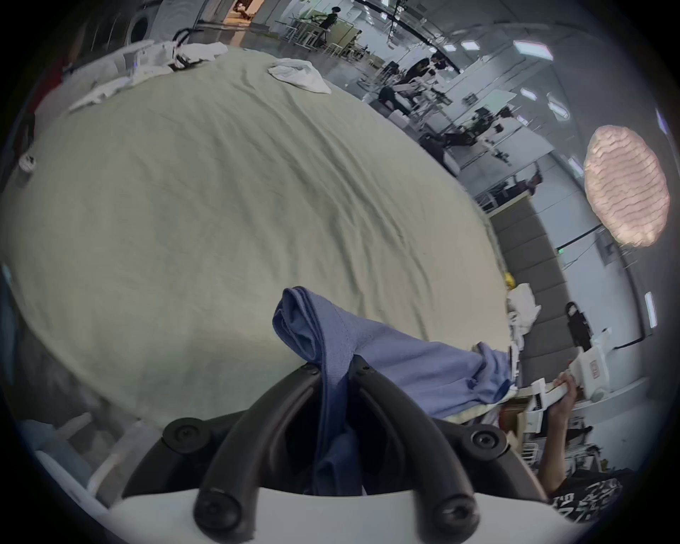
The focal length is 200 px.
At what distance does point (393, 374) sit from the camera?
0.224m

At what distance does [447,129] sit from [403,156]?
4267 mm

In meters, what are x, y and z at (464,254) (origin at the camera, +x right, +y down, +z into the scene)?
(0.407, -0.061, 0.579)

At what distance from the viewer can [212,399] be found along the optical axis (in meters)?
0.138

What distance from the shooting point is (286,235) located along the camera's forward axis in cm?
24.8

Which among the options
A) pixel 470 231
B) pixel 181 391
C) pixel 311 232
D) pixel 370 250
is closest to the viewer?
pixel 181 391

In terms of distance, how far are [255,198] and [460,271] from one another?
536 millimetres

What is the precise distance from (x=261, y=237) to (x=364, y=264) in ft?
0.510

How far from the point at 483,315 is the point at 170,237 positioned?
74.1 cm

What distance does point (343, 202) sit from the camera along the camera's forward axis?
1.087 ft

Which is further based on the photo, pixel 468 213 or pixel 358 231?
pixel 468 213

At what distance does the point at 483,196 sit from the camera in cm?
244.7

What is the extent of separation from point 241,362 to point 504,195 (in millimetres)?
4271

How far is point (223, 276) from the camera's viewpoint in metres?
0.188

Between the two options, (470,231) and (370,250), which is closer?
(370,250)

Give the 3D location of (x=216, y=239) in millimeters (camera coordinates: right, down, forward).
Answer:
(-138, -37, 196)

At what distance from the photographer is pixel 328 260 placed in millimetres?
268

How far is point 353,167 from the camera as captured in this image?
0.395m

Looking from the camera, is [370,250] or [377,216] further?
[377,216]

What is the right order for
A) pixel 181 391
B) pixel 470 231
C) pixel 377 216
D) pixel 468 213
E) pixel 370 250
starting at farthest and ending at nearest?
pixel 468 213 → pixel 470 231 → pixel 377 216 → pixel 370 250 → pixel 181 391

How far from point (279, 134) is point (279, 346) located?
366mm

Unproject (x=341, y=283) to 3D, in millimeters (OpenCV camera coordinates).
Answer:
(1, 14, 266)

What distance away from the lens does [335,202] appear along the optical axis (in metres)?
0.319
